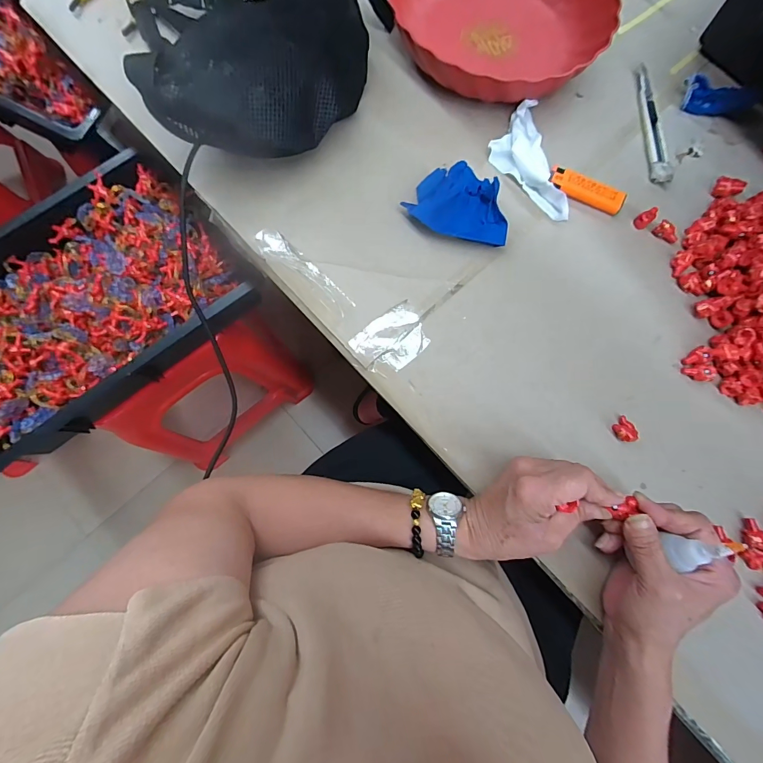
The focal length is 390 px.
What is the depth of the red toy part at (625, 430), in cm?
36.0
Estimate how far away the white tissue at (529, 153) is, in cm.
41.3
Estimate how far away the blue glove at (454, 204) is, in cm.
39.8
